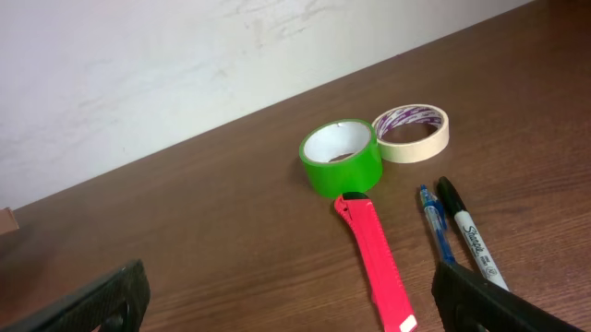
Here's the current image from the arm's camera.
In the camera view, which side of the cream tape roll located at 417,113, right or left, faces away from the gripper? right
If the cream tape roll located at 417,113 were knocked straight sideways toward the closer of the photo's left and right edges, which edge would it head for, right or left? right
